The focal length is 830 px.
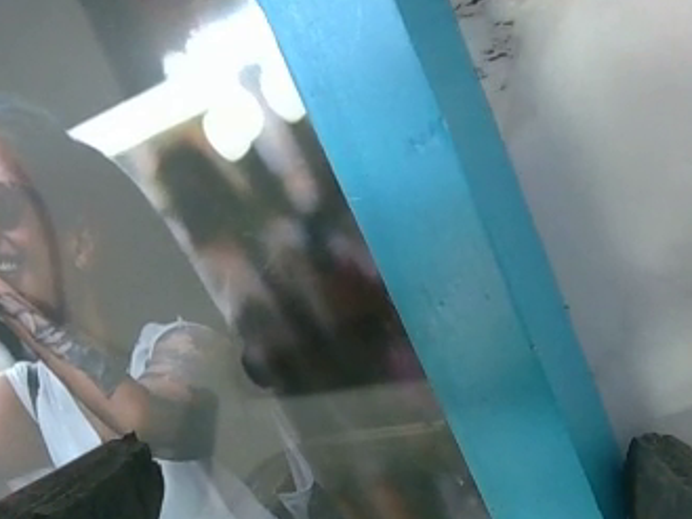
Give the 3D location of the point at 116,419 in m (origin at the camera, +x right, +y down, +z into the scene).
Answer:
(-0.052, 0.037, 0.190)

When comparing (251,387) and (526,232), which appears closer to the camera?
(526,232)

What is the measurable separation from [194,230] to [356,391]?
45 mm

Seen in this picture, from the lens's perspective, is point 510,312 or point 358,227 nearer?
point 510,312

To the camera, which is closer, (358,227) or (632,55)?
(632,55)

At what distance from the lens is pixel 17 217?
0.183 metres

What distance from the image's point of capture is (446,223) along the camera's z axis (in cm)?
12.9

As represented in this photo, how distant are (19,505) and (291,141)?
2.94 inches

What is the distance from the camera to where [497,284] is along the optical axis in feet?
0.420

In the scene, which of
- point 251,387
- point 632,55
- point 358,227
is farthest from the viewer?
point 251,387

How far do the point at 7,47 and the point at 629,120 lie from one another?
117 millimetres

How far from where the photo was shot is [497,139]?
5.15 inches

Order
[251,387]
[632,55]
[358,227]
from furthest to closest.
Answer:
[251,387], [358,227], [632,55]

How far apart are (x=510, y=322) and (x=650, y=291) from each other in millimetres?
25

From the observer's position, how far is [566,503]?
0.430 ft

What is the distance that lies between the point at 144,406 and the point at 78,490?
7.0 centimetres

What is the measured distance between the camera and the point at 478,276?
0.424ft

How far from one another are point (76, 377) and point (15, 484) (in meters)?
0.046

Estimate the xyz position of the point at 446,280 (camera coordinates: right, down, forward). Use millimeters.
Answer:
(16, 3, 132)

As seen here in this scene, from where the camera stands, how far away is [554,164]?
0.132 meters

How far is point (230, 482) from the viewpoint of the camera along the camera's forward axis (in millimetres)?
180

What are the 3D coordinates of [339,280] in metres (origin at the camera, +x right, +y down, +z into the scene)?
(-0.001, 0.004, 0.156)

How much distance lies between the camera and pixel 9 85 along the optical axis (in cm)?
17.1
